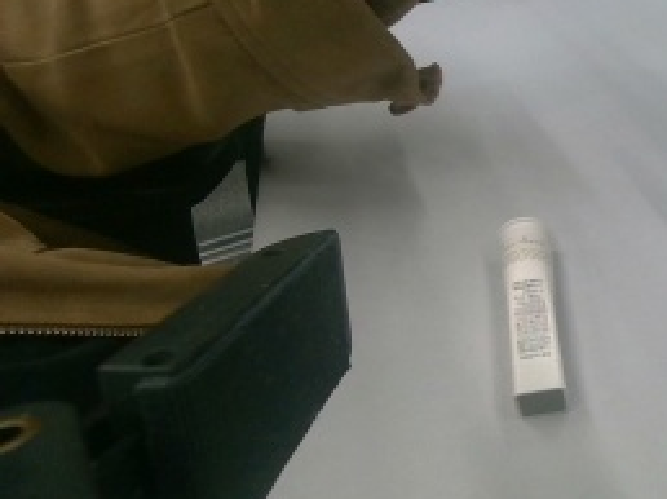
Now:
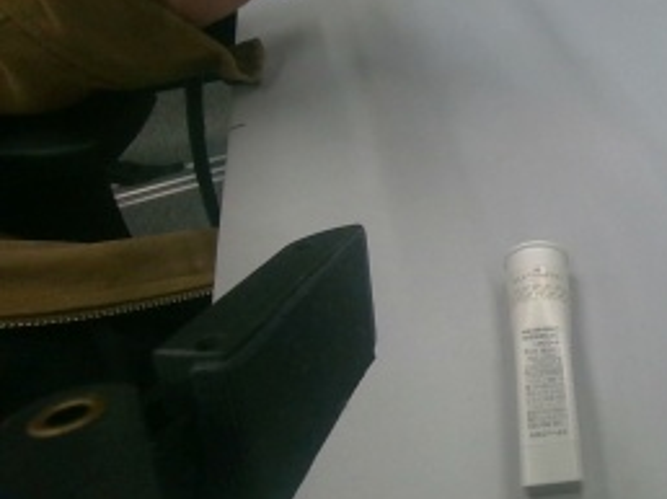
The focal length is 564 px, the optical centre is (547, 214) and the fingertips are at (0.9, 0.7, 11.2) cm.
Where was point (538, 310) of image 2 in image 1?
[525, 267]
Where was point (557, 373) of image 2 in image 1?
[542, 312]
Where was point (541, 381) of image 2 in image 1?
[529, 318]
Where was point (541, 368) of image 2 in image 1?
[529, 309]
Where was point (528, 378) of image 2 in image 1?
[518, 317]
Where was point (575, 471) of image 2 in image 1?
[557, 382]
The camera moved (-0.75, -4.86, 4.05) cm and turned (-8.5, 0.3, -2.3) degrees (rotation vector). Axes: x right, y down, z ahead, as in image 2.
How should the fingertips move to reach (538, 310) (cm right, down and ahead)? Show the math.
Match in image 1: (525, 267)
Lens distortion: small
Corrected for the turn = (525, 267) rotated by (8.5, -0.3, 2.3) degrees = (522, 182)
Disparity in y = 182 − 310 = -128 px
Pixels from centre = 182 − 214 = -32 px
Depth = (focal length × move down − pixels from centre × move ahead) / disparity = (564 × (-4.86) − (-32) × 4.05) / (-128) = (-2741.04 − (-129.6)) / (-128) = -2611.44 / (-128) = 20.4 cm
Right of the camera = (x − centre x) × depth / focal length = (538 − 547) × 20.4 / 564 = -0.3 cm
Down from the camera = (y − centre y) × depth / focal length = (310 − 214) × 20.4 / 564 = 3.5 cm
Offset = (right, down, depth) − fingertips = (-0.3, 3.5, 20.4) − (0.9, 0.7, 11.2) = (-1.2, 2.8, 9.2) cm
Between the fingers? no
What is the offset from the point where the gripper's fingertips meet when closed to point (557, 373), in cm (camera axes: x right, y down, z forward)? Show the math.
Match in image 1: (542, 312)
Lens distortion: small
Corrected for the turn = (542, 312) rotated by (8.5, -0.3, 2.3) degrees = (537, 227)
Disparity in y = 227 − 373 = -146 px
Pixels from centre = 227 − 214 = 13 px
Depth = (focal length × move down − pixels from centre × move ahead) / disparity = (564 × (-4.86) − 13 × 4.05) / (-146) = (-2741.04 − 52.65) / (-146) = -2793.69 / (-146) = 19.1 cm
Right of the camera = (x − centre x) × depth / focal length = (557 − 547) × 19.1 / 564 = 0.3 cm
Down from the camera = (y − centre y) × depth / focal length = (373 − 214) × 19.1 / 564 = 5.4 cm
Offset = (right, down, depth) − fingertips = (0.3, 5.4, 19.1) − (0.9, 0.7, 11.2) = (-0.6, 4.7, 7.9) cm
Between the fingers? no
